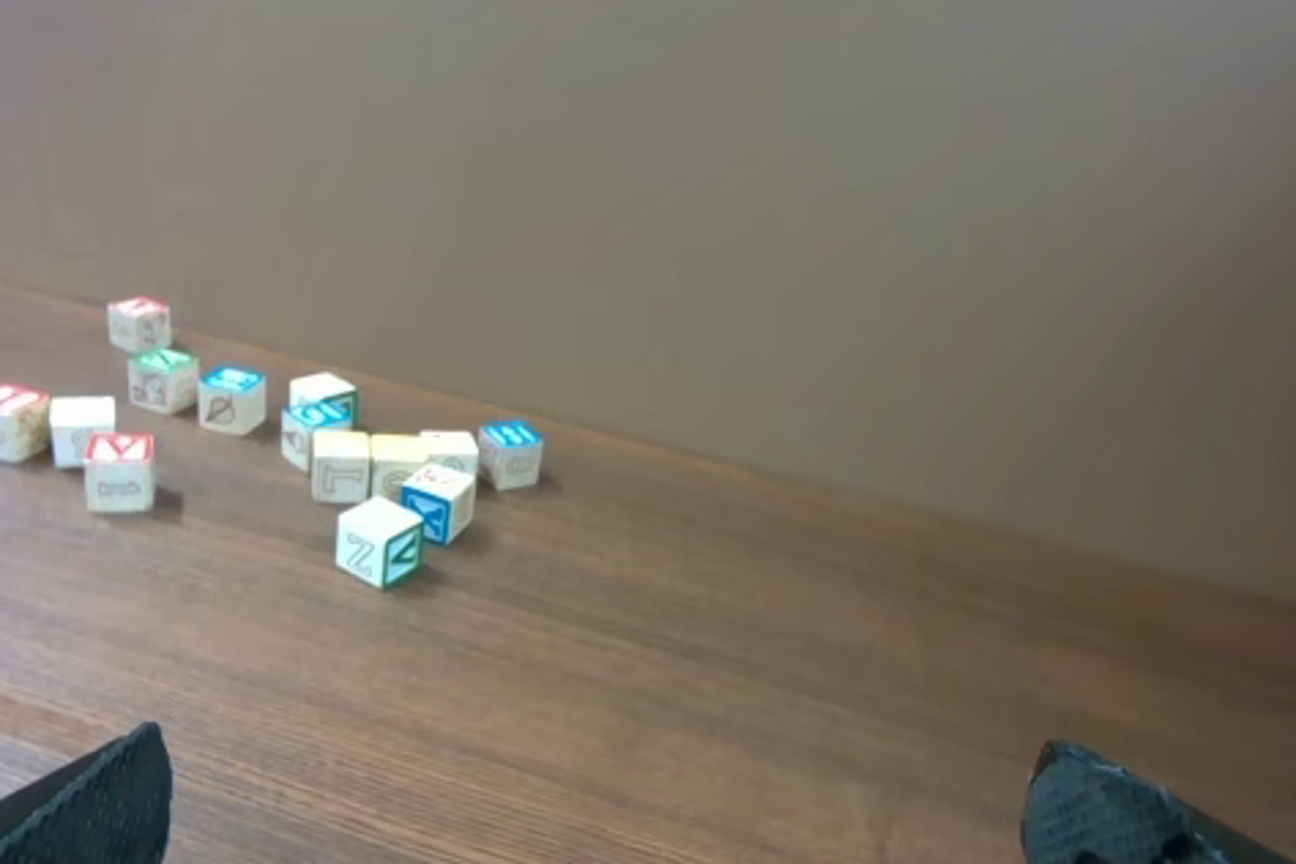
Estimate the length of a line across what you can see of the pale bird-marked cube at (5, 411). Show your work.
True size ~ 4.0 cm
Opposite edges: (5, 386), (5, 460)
Size in pixels = 460 - 386 = 74 px
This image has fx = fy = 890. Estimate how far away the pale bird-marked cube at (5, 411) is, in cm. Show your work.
Depth = focal length * true size / size in pixels = 890 * 4.0 / 74 = 48.1 cm
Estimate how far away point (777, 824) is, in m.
0.34
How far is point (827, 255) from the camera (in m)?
0.57
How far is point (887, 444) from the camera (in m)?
0.62
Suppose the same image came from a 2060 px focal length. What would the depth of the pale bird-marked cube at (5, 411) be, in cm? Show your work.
Depth = focal length * true size / size in pixels = 2060 * 4.0 / 74 = 111.4 cm
